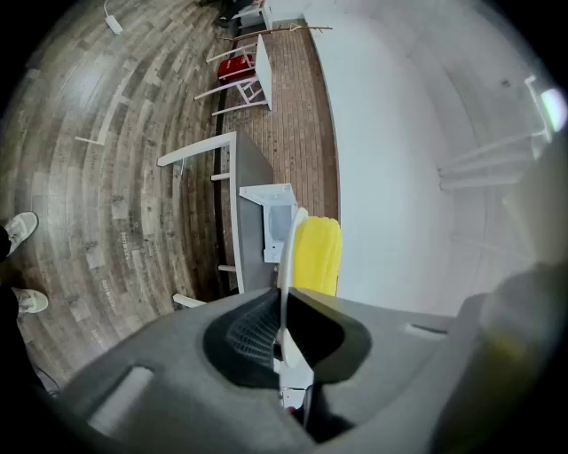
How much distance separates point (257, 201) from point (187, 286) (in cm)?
108.2

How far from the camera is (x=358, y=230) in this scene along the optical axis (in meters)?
1.21

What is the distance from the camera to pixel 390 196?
3.684ft

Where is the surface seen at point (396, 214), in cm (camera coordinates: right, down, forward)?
(114.5, -12.1, 113.1)

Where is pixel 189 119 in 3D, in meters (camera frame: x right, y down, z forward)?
(-0.948, -1.074, 0.959)

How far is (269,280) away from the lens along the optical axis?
1107 mm

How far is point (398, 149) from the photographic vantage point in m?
1.04

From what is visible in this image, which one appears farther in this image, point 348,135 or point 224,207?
point 224,207

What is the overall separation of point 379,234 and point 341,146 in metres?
0.95

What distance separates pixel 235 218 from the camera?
0.65m

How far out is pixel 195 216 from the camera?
47.83 inches

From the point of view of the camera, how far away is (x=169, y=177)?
885 millimetres

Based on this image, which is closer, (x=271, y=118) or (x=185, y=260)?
(x=185, y=260)

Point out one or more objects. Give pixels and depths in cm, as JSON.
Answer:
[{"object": "yellow cob", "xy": [316, 255], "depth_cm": 13.2}]

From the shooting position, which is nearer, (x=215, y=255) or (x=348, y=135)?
(x=348, y=135)

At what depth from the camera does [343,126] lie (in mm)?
1109

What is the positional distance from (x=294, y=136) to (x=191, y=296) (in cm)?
198.7

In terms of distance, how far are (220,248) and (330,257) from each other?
5.597ft
